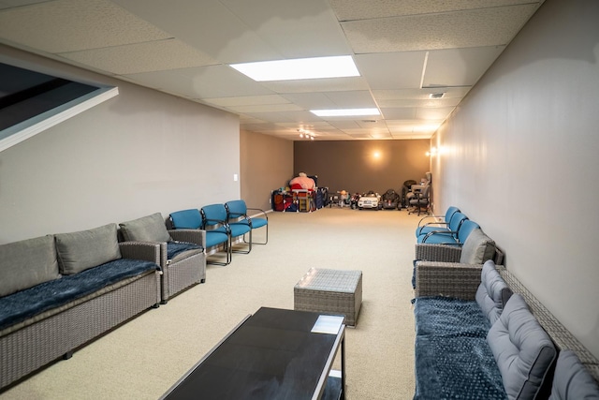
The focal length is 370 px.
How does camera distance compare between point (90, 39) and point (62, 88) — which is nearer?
point (90, 39)

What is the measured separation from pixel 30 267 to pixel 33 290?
0.70 feet

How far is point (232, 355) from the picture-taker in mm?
2055

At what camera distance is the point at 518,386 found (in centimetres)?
157

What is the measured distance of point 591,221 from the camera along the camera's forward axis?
1.65m

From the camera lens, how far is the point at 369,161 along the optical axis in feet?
42.9

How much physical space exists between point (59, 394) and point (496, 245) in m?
3.52

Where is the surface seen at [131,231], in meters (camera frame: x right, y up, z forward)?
(-1.83, -0.35, 4.02)

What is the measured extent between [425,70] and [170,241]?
139 inches

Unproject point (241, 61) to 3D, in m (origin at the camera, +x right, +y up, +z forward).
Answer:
(-0.53, 1.27, 3.40)

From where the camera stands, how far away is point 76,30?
8.65 feet

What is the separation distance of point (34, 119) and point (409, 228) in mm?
7186

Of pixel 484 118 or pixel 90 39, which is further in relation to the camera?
pixel 484 118

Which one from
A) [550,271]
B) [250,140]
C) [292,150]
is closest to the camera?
[550,271]

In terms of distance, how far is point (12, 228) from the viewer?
3.10 meters

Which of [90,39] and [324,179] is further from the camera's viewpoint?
[324,179]

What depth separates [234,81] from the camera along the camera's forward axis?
4.14 m

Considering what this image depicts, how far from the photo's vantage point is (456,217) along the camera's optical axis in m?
5.03

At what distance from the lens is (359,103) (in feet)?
18.0

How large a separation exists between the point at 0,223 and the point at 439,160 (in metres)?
8.46

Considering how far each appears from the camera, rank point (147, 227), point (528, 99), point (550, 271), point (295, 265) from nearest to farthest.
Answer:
1. point (550, 271)
2. point (528, 99)
3. point (147, 227)
4. point (295, 265)

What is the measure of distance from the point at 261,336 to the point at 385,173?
37.1 feet

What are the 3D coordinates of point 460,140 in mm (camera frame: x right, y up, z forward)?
(2437, 895, 5613)
